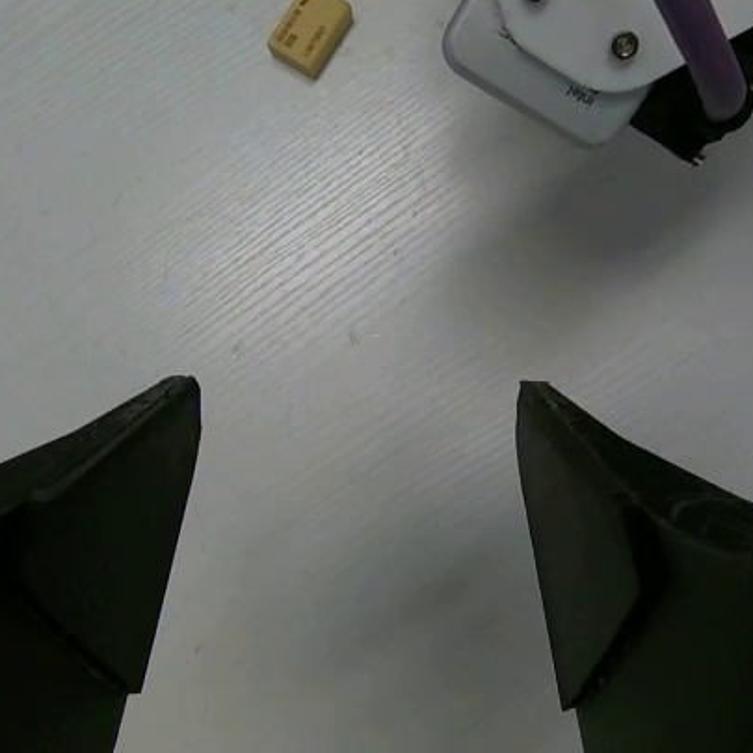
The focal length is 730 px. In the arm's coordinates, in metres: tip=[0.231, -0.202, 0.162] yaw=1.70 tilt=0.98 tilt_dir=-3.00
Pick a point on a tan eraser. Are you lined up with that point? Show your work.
Tan eraser: at (311, 26)
Where the gripper would land if it went straight down: (373, 391)
Gap right in the image: about -0.026 m
Gap up in the image: about 0.150 m
Image right, in the arm's axes = (cos(yaw), sin(yaw)) = (cos(1.70), sin(1.70)) = (-0.129, 0.992)
Image up, in the arm's axes = (-sin(yaw), cos(yaw)) = (-0.992, -0.129)
Move = gap right * image right + gap up * image up = -0.026 * (-0.129, 0.992) + 0.150 * (-0.992, -0.129) = (-0.145, -0.045) m
Target = tip + move = (0.231, -0.202) + (-0.145, -0.045) = (0.086, -0.247) m
Length of the move = sqrt((-0.145)^2 + (-0.045)^2) = 0.152 m
Lined up (within 0.02 m)? 0.152 >= 0.02, so no
